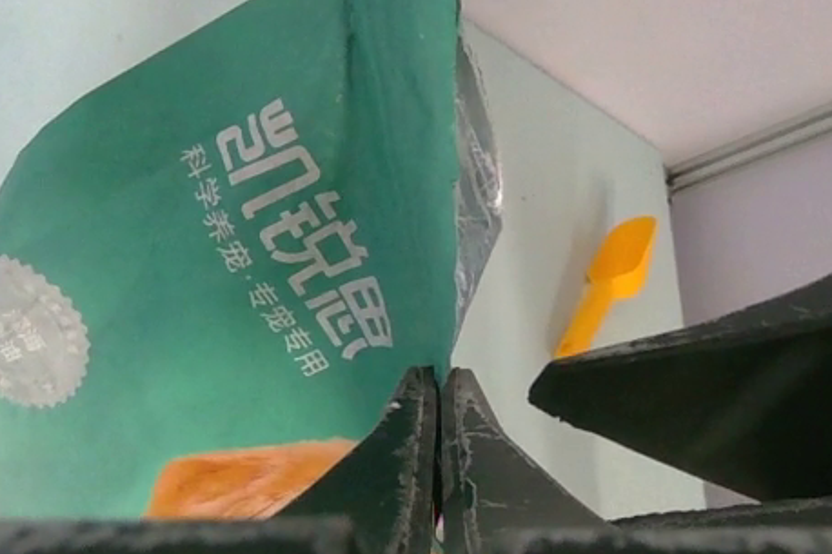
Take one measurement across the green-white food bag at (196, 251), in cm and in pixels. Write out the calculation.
Actual span ≈ 9.2 cm
Endpoints: (98, 88), (308, 438)
Apparent span = √((308 - 98)² + (438 - 88)²) = 408 px
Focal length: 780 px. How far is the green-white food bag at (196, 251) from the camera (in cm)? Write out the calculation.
Distance from the camera = focal length · actual span / apparent span = 780 · 9.2 / 408 = 17.6 cm
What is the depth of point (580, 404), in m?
0.19
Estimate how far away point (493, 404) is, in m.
0.68
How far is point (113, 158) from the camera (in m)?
0.17
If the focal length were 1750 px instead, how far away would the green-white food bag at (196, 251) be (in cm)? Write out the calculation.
Distance from the camera = focal length · actual span / apparent span = 1750 · 9.2 / 408 = 39.5 cm
